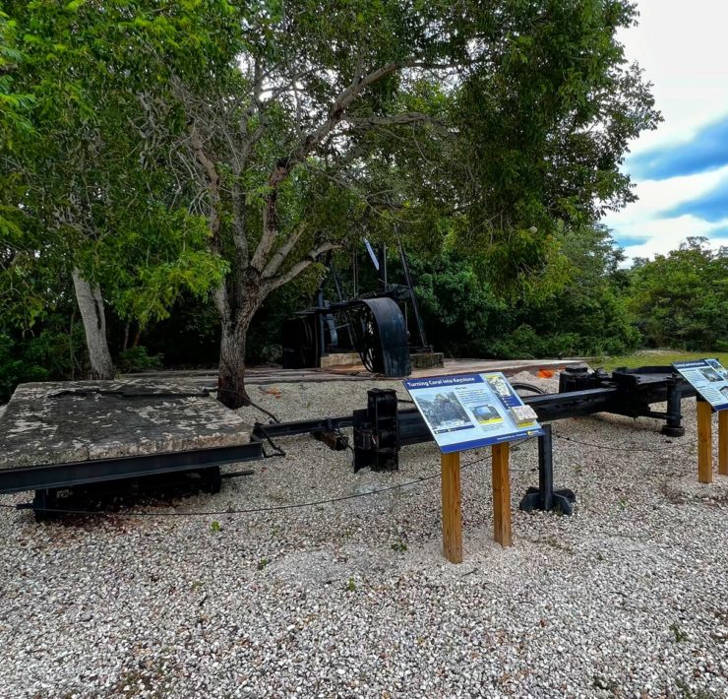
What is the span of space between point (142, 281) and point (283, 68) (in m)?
3.49

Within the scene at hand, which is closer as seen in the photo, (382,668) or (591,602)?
(382,668)

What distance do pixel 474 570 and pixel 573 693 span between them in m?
0.85

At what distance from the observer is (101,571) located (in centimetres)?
262

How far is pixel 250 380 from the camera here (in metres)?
8.60

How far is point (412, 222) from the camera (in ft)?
21.8

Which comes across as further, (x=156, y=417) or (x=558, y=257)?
(x=558, y=257)

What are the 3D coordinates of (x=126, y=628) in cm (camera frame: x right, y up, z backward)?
(-107, -126, -211)

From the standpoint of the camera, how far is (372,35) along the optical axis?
14.4 ft

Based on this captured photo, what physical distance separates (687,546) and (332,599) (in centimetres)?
217

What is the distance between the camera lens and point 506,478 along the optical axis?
9.09 ft

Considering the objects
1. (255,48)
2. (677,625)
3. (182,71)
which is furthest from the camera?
(255,48)

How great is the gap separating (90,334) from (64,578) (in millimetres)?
5136

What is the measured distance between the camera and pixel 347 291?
49.2 feet

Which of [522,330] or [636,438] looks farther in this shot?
[522,330]

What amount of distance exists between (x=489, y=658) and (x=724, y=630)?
3.58 feet

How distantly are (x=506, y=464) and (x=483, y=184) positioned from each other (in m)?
3.52

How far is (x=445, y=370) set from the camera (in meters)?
10.1

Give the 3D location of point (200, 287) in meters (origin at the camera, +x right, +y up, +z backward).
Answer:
(-1.24, 0.47, -3.54)

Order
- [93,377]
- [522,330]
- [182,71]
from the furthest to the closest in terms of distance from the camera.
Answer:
[522,330] > [93,377] > [182,71]

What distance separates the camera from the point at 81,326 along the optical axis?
8.84 metres

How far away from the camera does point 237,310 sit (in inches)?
248

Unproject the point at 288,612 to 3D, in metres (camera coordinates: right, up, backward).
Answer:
(-0.36, -1.24, -2.20)
